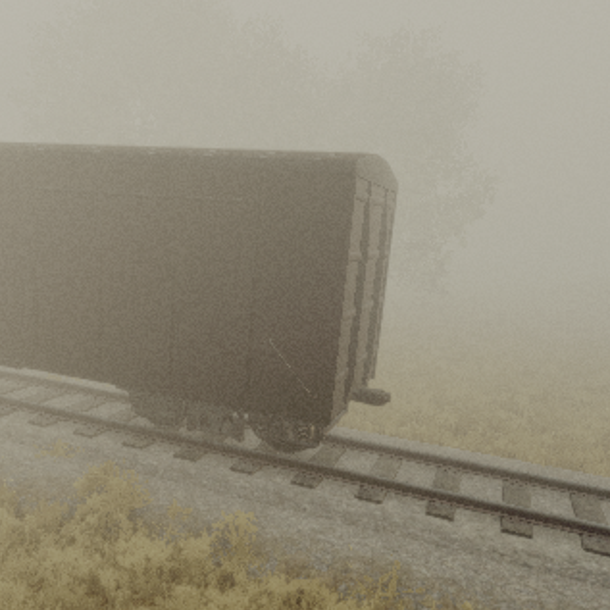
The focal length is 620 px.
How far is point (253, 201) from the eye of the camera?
891cm

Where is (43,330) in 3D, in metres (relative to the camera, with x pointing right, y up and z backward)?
(-4.52, -0.45, -10.27)

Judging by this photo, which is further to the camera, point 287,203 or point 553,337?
point 553,337

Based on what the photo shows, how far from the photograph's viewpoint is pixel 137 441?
10.4m

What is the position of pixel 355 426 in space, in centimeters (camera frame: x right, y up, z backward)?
(111, -281, -1398)

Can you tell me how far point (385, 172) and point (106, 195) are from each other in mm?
4457

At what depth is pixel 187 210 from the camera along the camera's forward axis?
30.4 feet

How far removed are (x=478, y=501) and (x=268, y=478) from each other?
317 cm

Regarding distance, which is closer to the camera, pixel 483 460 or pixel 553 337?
pixel 483 460

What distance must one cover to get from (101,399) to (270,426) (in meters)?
4.48

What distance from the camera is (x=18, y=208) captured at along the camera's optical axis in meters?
10.1

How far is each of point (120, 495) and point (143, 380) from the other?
6.88 feet

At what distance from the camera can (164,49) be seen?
1184 inches

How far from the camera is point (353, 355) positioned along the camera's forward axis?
9700 mm

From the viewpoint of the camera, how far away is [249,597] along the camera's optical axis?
274 inches

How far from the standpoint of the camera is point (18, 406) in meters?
11.5

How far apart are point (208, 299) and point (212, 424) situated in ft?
7.74

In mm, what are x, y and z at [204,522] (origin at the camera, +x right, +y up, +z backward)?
(-1420, -3077, -8309)

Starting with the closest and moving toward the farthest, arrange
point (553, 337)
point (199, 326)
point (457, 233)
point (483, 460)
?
point (199, 326) → point (483, 460) → point (553, 337) → point (457, 233)

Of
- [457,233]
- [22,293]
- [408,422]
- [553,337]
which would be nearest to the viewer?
[22,293]

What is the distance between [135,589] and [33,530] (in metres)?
1.83

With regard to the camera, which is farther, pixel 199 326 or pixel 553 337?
pixel 553 337

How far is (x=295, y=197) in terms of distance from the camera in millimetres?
8771
